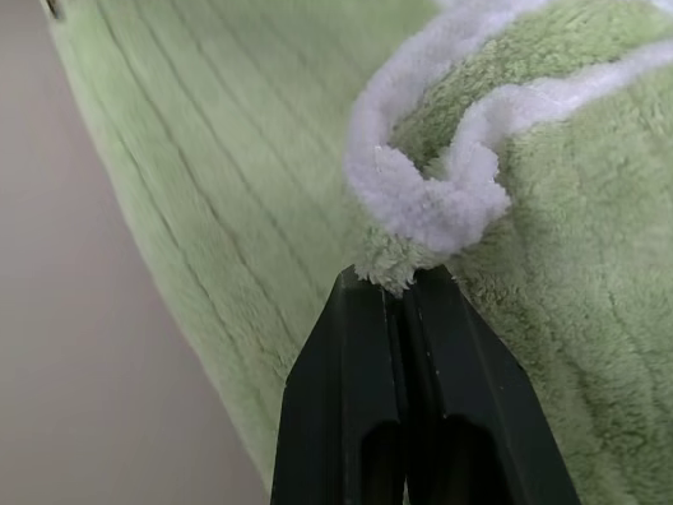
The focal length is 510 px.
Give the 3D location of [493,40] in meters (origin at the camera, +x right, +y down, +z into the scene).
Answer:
(0.027, -0.036, 0.085)

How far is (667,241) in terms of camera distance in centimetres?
8.7

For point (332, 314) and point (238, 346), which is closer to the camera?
point (332, 314)

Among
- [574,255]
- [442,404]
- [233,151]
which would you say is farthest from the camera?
[233,151]

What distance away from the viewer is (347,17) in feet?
0.473

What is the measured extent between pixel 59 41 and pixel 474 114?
0.131m

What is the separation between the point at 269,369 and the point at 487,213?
50mm

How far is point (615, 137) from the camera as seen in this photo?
0.091 m

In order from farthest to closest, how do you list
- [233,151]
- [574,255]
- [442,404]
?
[233,151] > [574,255] > [442,404]

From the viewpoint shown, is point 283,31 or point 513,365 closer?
point 513,365

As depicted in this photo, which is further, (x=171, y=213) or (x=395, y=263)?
(x=171, y=213)

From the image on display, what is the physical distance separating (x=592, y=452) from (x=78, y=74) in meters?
0.153

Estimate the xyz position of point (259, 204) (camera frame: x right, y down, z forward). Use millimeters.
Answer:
(-17, -11, 114)

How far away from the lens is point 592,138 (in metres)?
0.090

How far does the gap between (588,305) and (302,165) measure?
2.65 inches

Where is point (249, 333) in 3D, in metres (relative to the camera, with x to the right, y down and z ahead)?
(-0.017, 0.016, 0.099)

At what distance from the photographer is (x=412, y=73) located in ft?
0.265

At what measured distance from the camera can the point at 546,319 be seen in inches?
3.38

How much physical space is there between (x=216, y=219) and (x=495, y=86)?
0.211 feet

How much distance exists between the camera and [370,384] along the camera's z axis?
0.062 metres

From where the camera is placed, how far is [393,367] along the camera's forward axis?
0.065m

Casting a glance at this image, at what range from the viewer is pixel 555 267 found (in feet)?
0.284

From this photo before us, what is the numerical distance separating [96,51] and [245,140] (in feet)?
0.190
